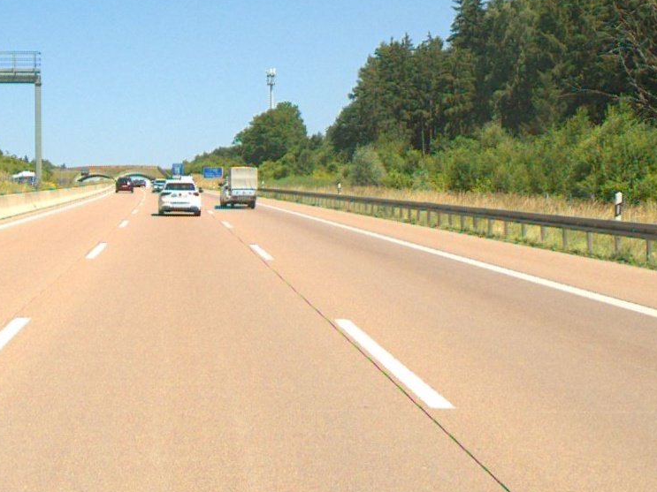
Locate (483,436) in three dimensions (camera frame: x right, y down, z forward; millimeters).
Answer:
(921, 1090, 8763)

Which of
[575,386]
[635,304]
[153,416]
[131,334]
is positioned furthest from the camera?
[635,304]

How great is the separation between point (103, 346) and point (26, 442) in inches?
182

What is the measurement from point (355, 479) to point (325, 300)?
35.3ft

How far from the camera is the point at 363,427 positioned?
9.03m

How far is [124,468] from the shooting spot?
7617 millimetres

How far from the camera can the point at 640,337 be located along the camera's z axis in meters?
14.4

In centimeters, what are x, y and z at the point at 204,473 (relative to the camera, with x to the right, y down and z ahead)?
(-65, 114, 751)

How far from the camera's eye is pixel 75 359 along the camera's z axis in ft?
39.4

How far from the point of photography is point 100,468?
7.63m

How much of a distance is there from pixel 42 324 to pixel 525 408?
663 centimetres

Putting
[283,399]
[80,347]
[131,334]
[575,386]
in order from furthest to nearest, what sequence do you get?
[131,334] → [80,347] → [575,386] → [283,399]

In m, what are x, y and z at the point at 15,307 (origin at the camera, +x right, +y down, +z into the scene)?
(-3.68, 0.70, 16.61)

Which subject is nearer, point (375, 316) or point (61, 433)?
point (61, 433)

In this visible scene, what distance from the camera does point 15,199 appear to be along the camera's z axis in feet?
190

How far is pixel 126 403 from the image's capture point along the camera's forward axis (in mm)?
9765

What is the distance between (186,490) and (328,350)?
580 centimetres

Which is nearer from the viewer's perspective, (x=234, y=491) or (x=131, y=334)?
(x=234, y=491)

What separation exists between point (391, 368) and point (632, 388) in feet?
6.37

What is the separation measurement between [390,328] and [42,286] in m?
6.74

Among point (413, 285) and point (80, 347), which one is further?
point (413, 285)

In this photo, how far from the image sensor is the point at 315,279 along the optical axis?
21.8 metres

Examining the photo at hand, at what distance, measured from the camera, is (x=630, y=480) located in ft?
25.1
